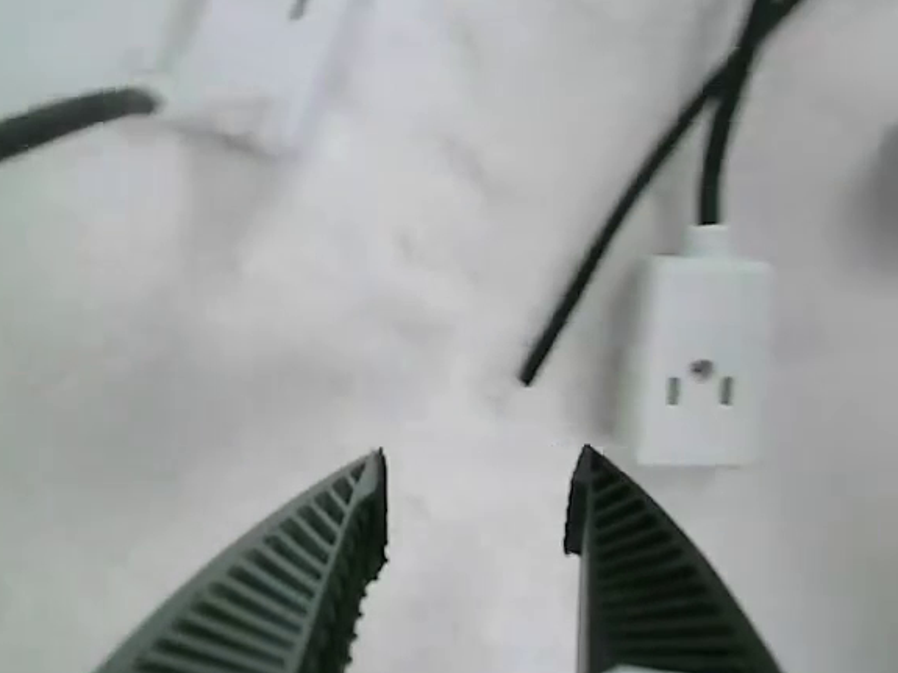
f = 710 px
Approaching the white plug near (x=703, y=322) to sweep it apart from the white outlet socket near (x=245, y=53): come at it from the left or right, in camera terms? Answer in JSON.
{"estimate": "left"}
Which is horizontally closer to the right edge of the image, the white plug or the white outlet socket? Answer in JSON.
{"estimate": "the white plug"}
